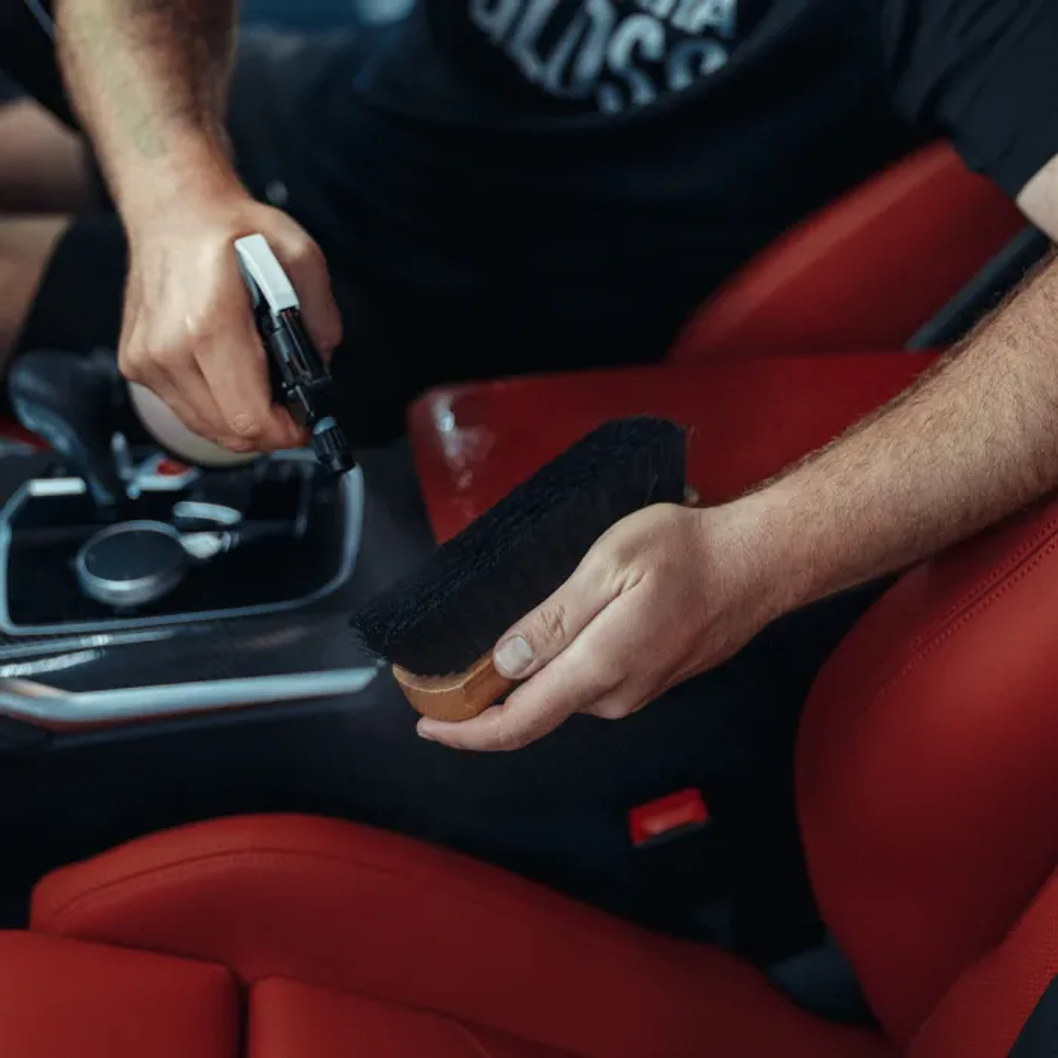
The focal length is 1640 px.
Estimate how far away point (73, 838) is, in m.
0.832
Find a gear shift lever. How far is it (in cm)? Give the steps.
Position in the image: (73, 414)
Opposite edges: (40, 352), (121, 504)
Size in pixels = √((121 - 40)² + (504 - 352)²) = 172 px
Actual size ≈ 9.3 cm
Distance = focal length · actual size / size in pixels = 1640 · 9.3 / 172 = 88.7 cm
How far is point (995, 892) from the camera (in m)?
0.765
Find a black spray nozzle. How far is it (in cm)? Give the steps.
Position in the image: (293, 354)
Opposite edges: (248, 236), (342, 472)
Size in pixels = √((342 - 248)² + (472 - 236)²) = 254 px
Actual size ≈ 11.8 cm
Distance = focal length · actual size / size in pixels = 1640 · 11.8 / 254 = 76.2 cm
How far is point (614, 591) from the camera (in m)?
0.714
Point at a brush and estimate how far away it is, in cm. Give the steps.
Position in the image: (516, 563)
Opposite edges: (395, 674), (667, 420)
Size in pixels = √((667 - 395)² + (674 - 420)²) = 372 px
Actual size ≈ 16.8 cm
Distance = focal length · actual size / size in pixels = 1640 · 16.8 / 372 = 74.1 cm
